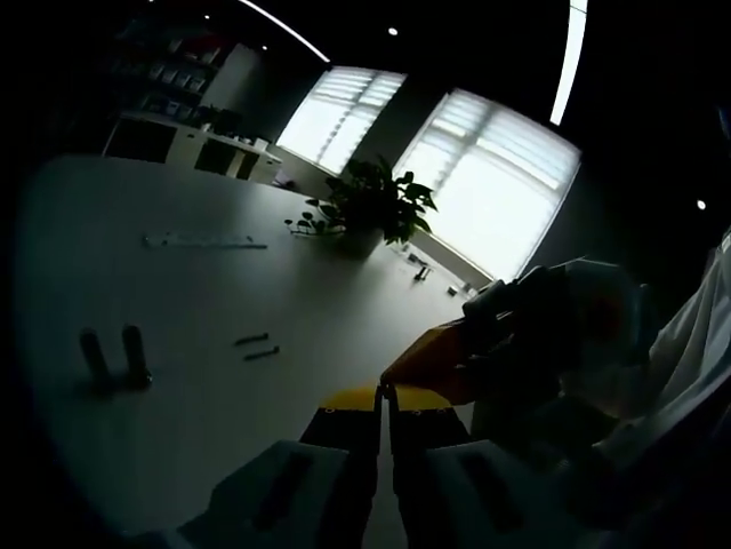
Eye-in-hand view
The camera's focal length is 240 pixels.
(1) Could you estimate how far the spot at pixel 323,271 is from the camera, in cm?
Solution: It's roughly 59.6 cm from the lens.
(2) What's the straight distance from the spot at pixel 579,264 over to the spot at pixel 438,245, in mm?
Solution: approx 2410 mm
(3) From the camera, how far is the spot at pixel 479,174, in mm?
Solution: The depth is 2248 mm.
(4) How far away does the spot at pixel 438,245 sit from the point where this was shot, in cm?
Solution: Estimated at 245.3 cm.
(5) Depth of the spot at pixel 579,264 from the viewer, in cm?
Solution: Roughly 11.3 cm from the viewpoint.
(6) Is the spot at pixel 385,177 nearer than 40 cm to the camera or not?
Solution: No.
